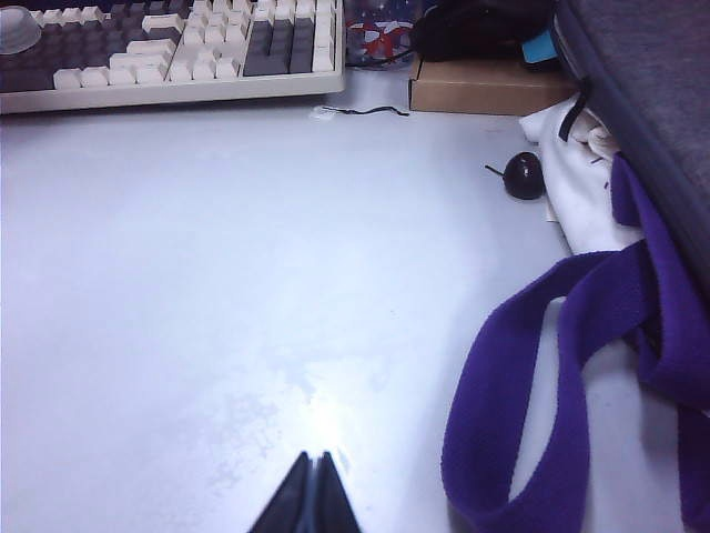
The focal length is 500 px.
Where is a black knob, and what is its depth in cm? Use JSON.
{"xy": [523, 176], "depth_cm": 33.4}
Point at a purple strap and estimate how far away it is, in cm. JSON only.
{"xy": [571, 383], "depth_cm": 20.0}
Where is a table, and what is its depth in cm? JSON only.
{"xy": [166, 278], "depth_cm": 30.4}
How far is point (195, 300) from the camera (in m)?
0.291
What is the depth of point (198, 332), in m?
0.275
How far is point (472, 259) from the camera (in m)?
0.307
